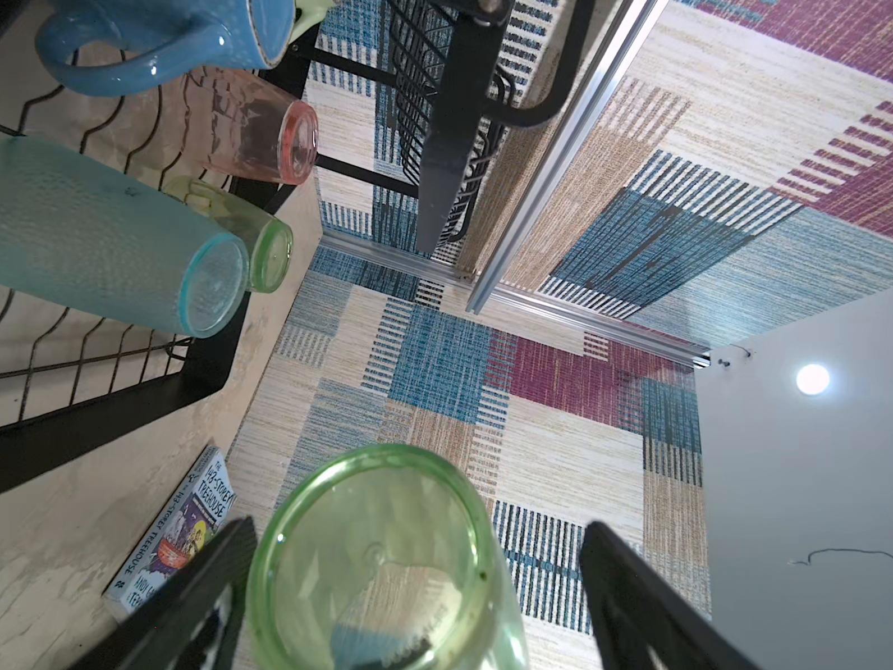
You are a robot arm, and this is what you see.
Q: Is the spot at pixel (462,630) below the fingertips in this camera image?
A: yep
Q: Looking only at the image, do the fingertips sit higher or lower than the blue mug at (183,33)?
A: lower
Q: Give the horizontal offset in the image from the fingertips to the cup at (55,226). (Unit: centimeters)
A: left: 17.2 cm
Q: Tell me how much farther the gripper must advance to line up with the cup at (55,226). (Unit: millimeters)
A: 117 mm
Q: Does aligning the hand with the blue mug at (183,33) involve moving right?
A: nope
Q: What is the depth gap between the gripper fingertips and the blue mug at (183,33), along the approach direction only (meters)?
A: 0.157 m
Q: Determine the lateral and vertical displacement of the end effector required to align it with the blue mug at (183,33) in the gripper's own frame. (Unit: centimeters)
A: left: 11.3 cm; up: 12.4 cm
